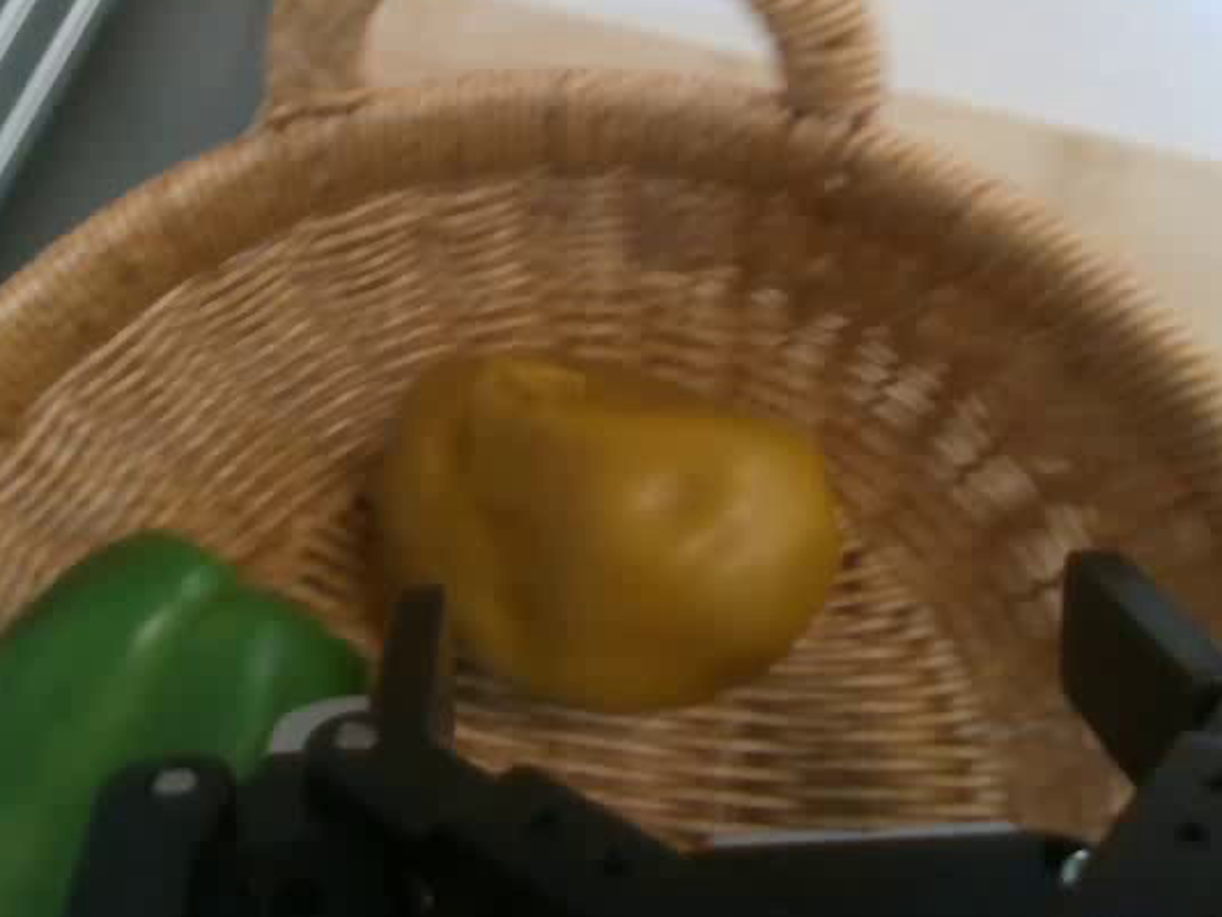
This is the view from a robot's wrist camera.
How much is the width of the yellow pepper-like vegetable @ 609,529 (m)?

Approximately 0.061 metres

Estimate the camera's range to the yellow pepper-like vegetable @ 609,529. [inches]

Approximately 9.2 inches

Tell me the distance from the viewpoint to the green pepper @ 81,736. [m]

Approximately 0.216 metres

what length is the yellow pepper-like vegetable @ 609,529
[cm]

Approximately 8.9 centimetres

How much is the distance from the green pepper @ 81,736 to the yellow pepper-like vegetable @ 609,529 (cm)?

Approximately 9.0 centimetres

